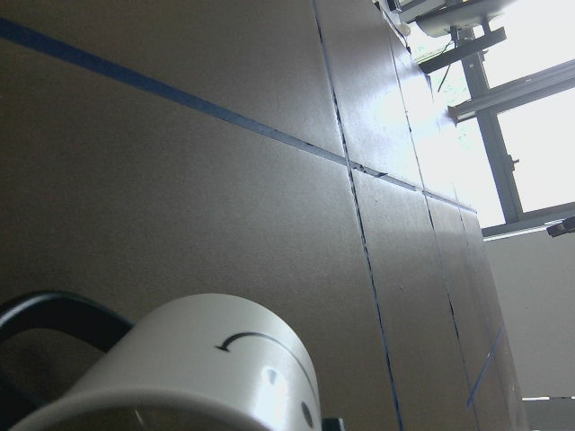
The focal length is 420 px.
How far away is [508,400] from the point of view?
1.109m

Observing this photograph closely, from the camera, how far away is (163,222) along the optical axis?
23.9 centimetres

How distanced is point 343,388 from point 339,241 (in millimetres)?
143

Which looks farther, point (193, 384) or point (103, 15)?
point (103, 15)

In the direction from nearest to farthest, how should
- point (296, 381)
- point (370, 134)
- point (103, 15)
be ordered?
point (296, 381), point (103, 15), point (370, 134)

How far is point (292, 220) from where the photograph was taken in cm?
36.2

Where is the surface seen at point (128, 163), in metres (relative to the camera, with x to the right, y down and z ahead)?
(-0.087, -0.029, 0.227)

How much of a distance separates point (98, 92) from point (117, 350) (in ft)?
0.544

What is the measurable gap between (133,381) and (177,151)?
0.196 m

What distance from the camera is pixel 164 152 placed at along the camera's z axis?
25.2cm

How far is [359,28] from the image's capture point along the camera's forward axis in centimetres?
70.4

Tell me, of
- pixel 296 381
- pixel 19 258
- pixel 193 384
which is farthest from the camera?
pixel 19 258

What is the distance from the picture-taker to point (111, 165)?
218mm

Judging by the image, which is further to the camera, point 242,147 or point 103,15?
point 242,147

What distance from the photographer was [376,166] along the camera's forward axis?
0.603 meters

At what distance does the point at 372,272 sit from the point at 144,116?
335mm

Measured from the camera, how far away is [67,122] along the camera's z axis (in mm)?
202

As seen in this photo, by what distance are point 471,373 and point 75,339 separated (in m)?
0.811

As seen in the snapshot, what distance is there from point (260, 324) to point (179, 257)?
0.414 feet

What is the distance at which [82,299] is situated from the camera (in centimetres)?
15.8

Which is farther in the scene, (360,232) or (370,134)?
(370,134)

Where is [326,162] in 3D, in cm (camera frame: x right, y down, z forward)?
(4.2, -5.9, 45.3)

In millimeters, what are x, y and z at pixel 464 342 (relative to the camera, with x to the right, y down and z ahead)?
(345, 245, 816)
